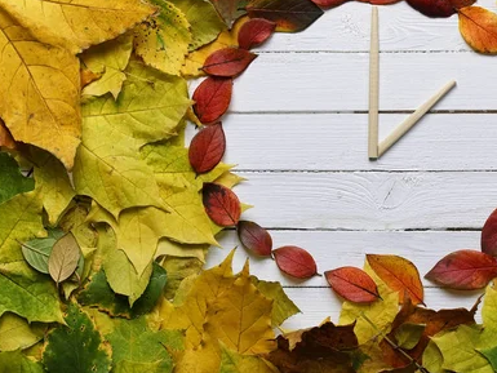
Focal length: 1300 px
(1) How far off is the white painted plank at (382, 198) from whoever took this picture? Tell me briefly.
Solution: 94.2cm or so.
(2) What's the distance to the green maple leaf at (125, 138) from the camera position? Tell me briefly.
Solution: Roughly 93.1cm.
